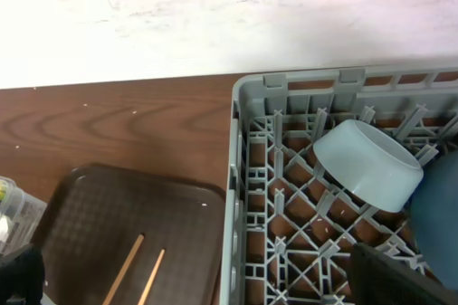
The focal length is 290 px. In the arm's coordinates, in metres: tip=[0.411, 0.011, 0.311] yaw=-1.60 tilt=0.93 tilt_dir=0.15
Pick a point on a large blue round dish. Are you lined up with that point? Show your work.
Large blue round dish: pixel (452, 195)
Going straight down, the gripper lands at: (258, 301)
Offset right in the picture ≈ 0.202 m
Offset up in the picture ≈ 0.091 m
Picture right, in the arm's axes = (cos(yaw), sin(yaw)) = (cos(-1.60), sin(-1.60)) = (-0.029, -1.000)
Picture up, in the arm's axes = (-sin(yaw), cos(yaw)) = (1.000, -0.029)
Move = offset right * picture right + offset up * picture up = 0.202 * (-0.029, -1.000) + 0.091 * (1.000, -0.029) = (0.085, -0.205) m
Goal = tip + move = (0.411, 0.011) + (0.085, -0.205) = (0.496, -0.194) m
Distance to move = sqrt(0.085^2 + (-0.205)^2) = 0.222 m
Lined up (within 0.02 m)? 0.222 >= 0.02, so no
